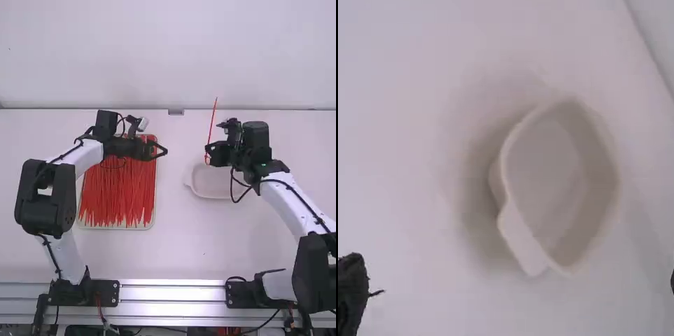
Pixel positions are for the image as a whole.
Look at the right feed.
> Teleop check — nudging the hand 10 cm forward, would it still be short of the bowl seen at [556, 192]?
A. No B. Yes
B
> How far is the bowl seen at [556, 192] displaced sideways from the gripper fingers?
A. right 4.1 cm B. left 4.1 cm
A
